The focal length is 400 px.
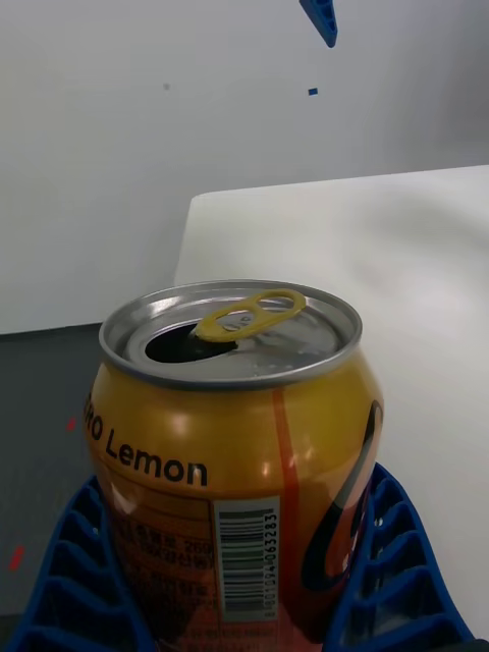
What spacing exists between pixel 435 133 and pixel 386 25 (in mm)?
411

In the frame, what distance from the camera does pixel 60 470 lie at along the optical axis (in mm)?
1183

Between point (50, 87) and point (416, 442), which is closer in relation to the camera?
point (416, 442)

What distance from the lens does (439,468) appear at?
19.4 cm

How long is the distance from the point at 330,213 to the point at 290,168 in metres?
1.08

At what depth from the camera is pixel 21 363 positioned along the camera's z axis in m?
1.66

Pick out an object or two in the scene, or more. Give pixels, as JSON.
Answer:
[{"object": "small orange-red metal drink can", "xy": [233, 448]}]

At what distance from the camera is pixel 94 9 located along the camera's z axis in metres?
1.23

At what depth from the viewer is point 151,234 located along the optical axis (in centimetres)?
166.1

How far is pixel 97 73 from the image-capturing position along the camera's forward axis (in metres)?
1.33

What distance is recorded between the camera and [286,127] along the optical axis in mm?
1464

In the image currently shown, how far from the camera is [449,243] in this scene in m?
0.45

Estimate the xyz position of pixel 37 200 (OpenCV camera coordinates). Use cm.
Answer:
(-79.2, -50.4, 154.7)

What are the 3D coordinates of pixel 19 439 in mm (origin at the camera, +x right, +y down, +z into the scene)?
(-720, 360, 1295)

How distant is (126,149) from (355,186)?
1080mm

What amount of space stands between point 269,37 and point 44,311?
1.42 metres

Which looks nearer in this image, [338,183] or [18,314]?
[338,183]
